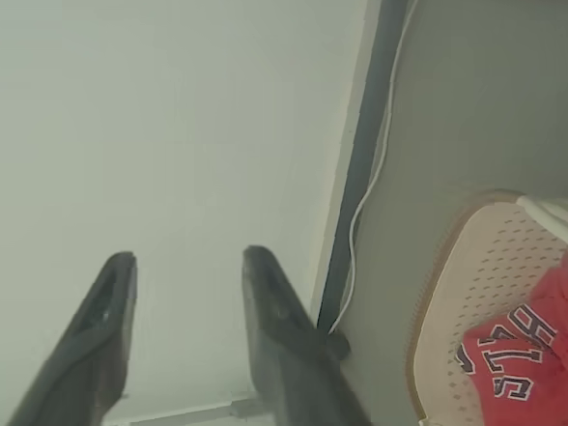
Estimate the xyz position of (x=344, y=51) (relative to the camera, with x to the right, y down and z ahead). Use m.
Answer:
(0.088, -0.249, 0.777)

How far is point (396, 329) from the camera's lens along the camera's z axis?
855 millimetres

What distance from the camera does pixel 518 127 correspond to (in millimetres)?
603

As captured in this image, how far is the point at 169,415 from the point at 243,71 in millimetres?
723

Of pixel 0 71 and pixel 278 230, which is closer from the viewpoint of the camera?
pixel 0 71

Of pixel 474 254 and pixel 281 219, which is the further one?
pixel 281 219

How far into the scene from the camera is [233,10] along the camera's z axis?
0.677 m

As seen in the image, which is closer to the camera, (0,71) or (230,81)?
(0,71)

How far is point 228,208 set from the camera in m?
0.820

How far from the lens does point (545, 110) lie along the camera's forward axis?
0.570m

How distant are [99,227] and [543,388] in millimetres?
605

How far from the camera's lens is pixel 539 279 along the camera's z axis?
1.752 ft

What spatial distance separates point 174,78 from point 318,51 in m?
0.227

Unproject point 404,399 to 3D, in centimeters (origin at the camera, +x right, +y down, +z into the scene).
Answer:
(19.3, 31.0, 84.1)

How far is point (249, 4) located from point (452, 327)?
0.492 meters

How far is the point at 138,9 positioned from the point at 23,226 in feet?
1.209

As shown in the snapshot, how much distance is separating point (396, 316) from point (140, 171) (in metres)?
0.489

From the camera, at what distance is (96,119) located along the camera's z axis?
66.0cm

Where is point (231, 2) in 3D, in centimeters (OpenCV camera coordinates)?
(-7.5, -29.4, 67.1)

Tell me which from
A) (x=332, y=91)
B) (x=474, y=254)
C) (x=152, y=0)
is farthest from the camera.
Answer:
(x=332, y=91)

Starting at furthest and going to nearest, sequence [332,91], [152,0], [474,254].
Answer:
[332,91] > [152,0] > [474,254]

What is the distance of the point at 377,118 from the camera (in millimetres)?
843

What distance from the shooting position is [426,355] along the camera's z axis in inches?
21.95
